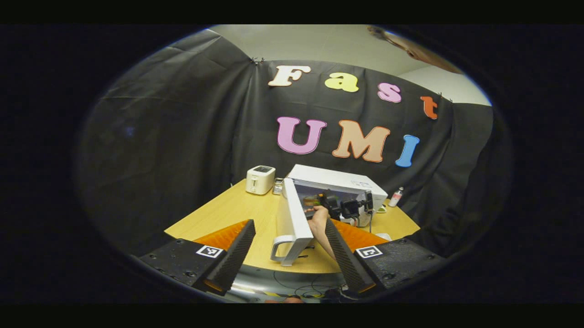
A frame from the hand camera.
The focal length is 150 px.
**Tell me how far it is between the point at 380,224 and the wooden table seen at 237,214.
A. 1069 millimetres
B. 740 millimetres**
B

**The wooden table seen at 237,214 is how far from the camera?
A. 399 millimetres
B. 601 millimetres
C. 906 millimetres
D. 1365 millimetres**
B

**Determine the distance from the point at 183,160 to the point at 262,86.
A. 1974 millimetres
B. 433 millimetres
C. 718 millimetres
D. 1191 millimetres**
C

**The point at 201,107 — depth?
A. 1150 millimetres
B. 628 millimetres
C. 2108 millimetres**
B

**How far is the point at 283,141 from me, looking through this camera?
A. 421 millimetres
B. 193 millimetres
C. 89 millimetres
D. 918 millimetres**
D

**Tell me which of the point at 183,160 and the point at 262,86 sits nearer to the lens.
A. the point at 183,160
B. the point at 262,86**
A

